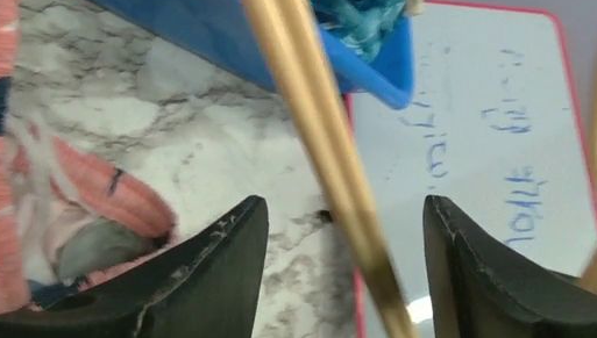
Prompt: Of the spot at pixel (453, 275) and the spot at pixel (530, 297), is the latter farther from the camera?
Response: No.

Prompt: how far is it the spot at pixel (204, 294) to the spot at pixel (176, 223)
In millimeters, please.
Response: Roughly 226mm.

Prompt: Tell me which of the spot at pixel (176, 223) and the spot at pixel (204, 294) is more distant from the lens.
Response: the spot at pixel (176, 223)

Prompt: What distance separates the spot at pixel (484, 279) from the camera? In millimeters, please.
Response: I'd estimate 81mm.

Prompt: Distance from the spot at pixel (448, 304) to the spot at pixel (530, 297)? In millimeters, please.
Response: About 27mm.

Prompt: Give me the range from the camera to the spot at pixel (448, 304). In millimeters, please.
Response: I'd say 95mm.

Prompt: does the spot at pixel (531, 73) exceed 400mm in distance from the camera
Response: Yes.

